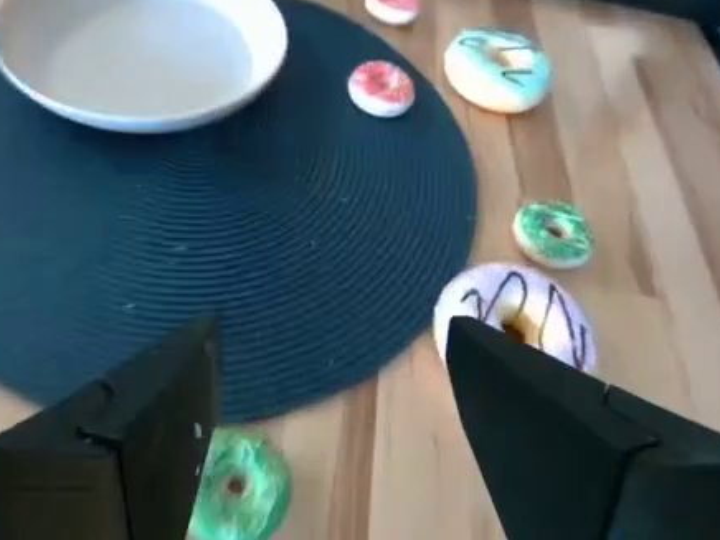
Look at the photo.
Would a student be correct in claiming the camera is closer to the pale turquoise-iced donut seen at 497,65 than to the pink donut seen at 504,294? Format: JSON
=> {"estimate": "no"}
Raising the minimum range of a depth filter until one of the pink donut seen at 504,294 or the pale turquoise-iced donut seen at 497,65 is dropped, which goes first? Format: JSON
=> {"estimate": "the pink donut"}
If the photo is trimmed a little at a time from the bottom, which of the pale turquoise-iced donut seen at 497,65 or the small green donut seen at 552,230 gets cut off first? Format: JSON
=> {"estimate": "the small green donut"}
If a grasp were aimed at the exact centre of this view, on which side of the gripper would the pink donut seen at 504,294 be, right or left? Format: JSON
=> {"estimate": "right"}
